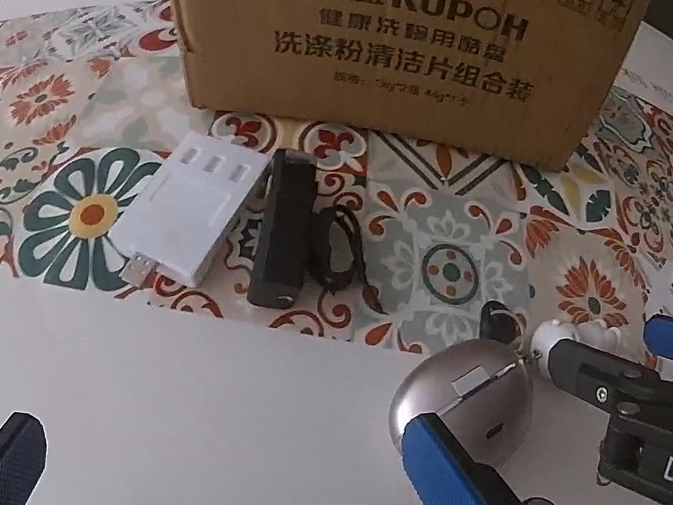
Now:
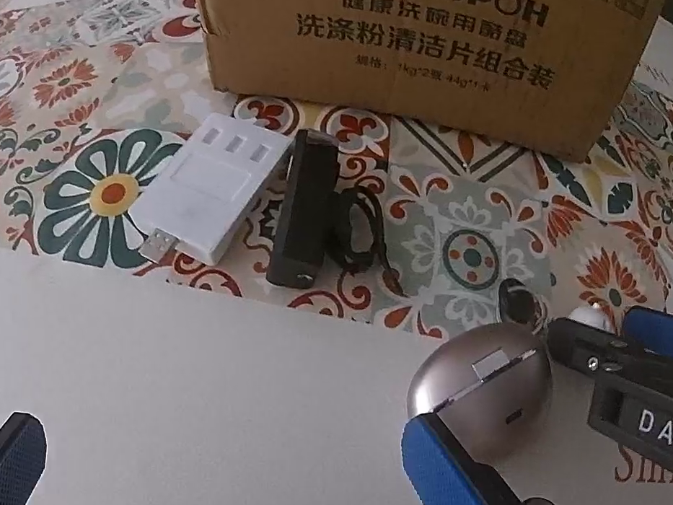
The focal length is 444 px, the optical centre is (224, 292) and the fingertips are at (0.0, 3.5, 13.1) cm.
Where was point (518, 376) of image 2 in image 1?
[498, 392]
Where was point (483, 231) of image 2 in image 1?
[462, 245]
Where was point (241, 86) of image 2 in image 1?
[218, 103]
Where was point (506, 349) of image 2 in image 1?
[486, 366]
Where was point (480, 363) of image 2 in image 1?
[460, 381]
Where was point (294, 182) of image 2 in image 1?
[273, 202]
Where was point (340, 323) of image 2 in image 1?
[321, 342]
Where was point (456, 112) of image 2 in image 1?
[434, 127]
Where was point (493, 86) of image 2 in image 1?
[471, 100]
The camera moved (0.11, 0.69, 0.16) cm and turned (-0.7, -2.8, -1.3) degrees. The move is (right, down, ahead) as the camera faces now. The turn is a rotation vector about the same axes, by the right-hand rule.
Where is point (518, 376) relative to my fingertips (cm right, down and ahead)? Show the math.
Match in image 1: (498, 392)
Lens distortion: too large to triangulate
Depth ≈ 13.1 cm
Right of the camera ≈ 10.5 cm
Down from the camera ≈ 3.0 cm
Offset = (right, down, depth) − fingertips = (10.5, 3.0, 13.1) − (0.0, 3.5, 13.1) = (10.5, -0.5, 0.0) cm
Is that point where the fingertips would close? no
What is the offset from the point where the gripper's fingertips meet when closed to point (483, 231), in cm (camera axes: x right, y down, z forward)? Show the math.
Match in image 1: (462, 245)
Lens distortion: too large to triangulate
Depth ≈ 19.0 cm
Right of the camera ≈ 12.8 cm
Down from the camera ≈ -3.0 cm
Offset = (right, down, depth) − fingertips = (12.8, -3.0, 19.0) − (0.0, 3.5, 13.1) = (12.8, -6.5, 5.9) cm
Is that point where the fingertips would close? no
